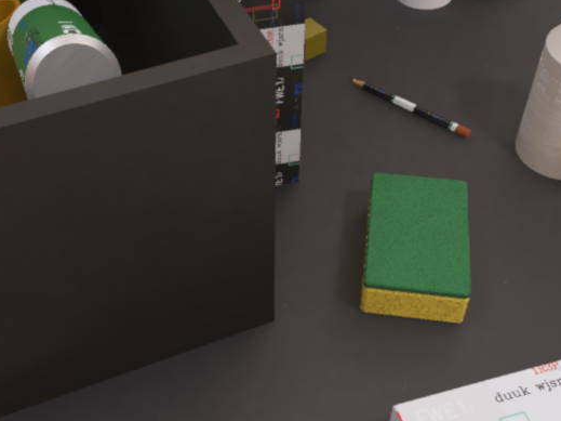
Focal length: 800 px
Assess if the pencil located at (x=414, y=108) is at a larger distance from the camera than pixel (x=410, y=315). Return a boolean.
true
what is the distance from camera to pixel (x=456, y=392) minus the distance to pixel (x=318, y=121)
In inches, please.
about -9.7 inches
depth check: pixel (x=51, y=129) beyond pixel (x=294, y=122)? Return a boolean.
false
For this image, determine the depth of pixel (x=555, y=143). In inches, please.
about 24.3 inches
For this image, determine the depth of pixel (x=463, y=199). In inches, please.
about 22.7 inches
